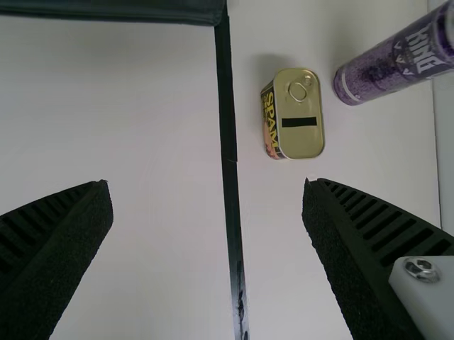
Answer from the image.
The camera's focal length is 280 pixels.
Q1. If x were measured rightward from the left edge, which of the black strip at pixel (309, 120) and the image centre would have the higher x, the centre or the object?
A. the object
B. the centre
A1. A

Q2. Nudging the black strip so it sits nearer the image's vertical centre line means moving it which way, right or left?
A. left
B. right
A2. A

